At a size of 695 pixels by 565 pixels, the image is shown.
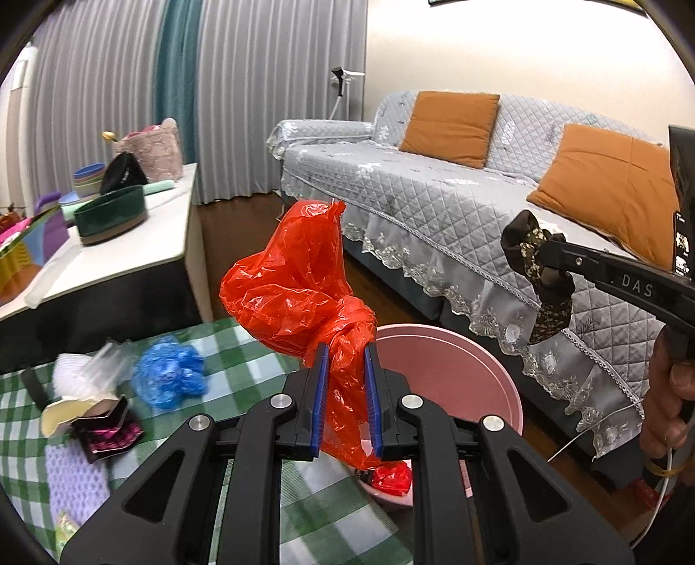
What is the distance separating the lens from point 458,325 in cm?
65.1

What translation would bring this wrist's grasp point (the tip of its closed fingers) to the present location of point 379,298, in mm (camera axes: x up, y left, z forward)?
(-15, -108, 773)

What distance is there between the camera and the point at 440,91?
1.086 meters

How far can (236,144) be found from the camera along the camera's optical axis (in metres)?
1.744

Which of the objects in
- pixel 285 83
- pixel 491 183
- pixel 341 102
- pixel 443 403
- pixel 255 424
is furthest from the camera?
pixel 341 102

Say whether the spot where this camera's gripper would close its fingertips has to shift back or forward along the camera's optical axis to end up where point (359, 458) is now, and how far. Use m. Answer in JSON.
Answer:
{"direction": "back", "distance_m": 0.021}

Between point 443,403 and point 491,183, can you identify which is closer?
point 443,403

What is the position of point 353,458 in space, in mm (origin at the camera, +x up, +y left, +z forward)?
(-84, -3, 109)

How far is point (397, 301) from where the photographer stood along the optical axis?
2.895 ft

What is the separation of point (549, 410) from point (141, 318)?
2.479 ft

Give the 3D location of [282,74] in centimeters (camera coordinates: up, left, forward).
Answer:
(165.7, 51.4, 159.2)

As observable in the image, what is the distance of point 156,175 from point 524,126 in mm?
1421

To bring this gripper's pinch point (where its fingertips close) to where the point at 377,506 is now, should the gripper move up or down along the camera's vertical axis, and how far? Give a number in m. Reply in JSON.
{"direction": "down", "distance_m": 0.132}

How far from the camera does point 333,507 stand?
0.473 ft

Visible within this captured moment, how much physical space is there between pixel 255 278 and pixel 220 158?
210.3cm

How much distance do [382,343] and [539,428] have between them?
0.493 m

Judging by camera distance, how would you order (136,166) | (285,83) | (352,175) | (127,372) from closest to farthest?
(127,372) → (136,166) → (352,175) → (285,83)

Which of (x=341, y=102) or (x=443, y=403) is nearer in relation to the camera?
(x=443, y=403)

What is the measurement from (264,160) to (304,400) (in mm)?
2218

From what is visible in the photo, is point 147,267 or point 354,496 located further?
point 147,267

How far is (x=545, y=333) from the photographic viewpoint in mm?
198

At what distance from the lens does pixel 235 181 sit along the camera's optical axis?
6.245ft

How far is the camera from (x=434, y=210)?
604 mm

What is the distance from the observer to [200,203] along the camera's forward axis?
183.5 centimetres

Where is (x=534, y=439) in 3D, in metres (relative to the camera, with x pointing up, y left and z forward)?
(-0.357, -0.428, 0.425)

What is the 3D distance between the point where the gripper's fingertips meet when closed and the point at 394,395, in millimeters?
53

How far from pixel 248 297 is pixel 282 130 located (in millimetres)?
1637
